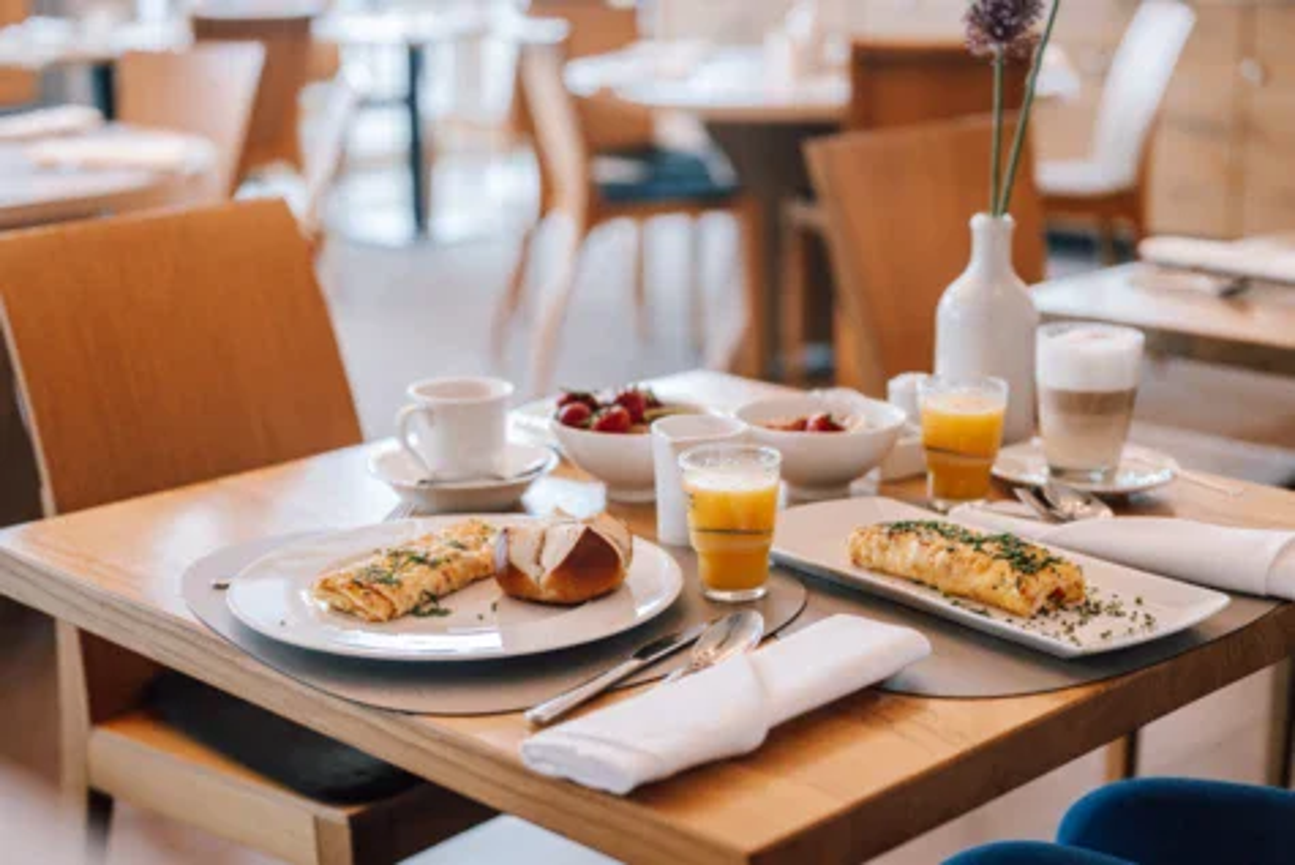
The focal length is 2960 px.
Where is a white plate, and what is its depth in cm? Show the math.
Location: (1048, 637)
Edges: (775, 538), (1211, 615)
Apparent size = sqrt((1211 - 775)^2 + (615 - 538)^2) = 443 px
Actual size: about 28.6 cm
Distance = focal length * actual size / apparent size = 2960 * 28.6 / 443 = 191.1 cm
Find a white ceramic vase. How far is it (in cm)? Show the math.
Location: (991, 323)
Edges: (977, 214), (1007, 440)
Apparent size = sqrt((1007 - 977)^2 + (440 - 214)^2) = 228 px
Actual size: about 17.7 cm
Distance = focal length * actual size / apparent size = 2960 * 17.7 / 228 = 229.8 cm
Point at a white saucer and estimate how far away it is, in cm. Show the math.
Location: (1121, 484)
Edges: (996, 465), (1176, 473)
Apparent size = sqrt((1176 - 996)^2 + (473 - 465)^2) = 180 px
Actual size: about 13.6 cm
Distance = focal length * actual size / apparent size = 2960 * 13.6 / 180 = 223.6 cm
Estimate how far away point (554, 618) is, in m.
1.855
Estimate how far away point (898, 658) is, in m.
1.768
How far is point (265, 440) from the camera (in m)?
2.540
